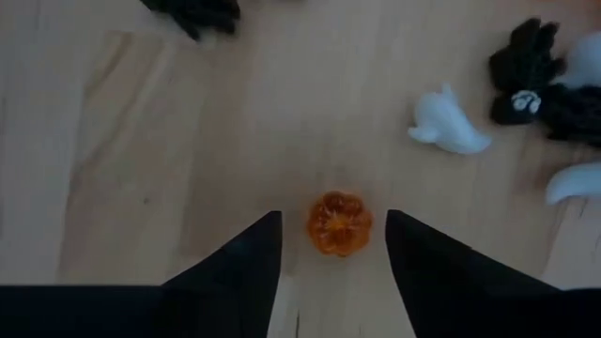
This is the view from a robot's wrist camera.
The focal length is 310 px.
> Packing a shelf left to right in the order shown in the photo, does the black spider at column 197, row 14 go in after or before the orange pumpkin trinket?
before
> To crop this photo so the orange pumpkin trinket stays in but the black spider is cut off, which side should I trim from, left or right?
left
